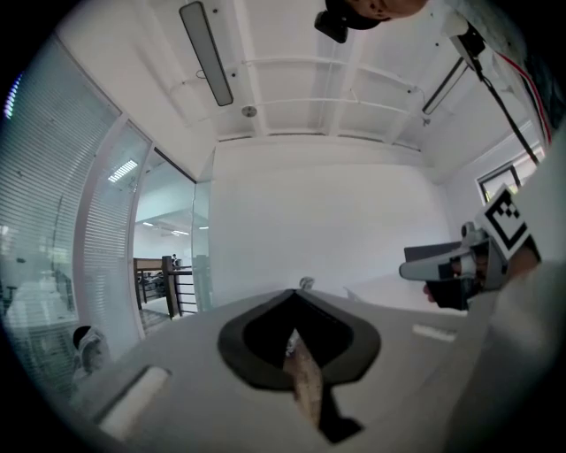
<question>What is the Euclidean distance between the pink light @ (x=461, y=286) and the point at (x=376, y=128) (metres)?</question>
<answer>No pink light visible.</answer>
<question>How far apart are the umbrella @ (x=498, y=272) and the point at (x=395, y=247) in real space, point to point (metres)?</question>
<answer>Umbrella not visible.</answer>
<question>Give the depth of the point at (x=332, y=219) relative to the camera. [metres]</question>
<answer>1.77 meters.</answer>
<question>Find the distance between the point at (x=368, y=200) and the camera. [metres]</question>
<answer>1.83 meters.</answer>
<question>Find the railing. Give the pixel, then the depth in metres.</question>
<answer>(x=172, y=284), 1.74 meters</answer>
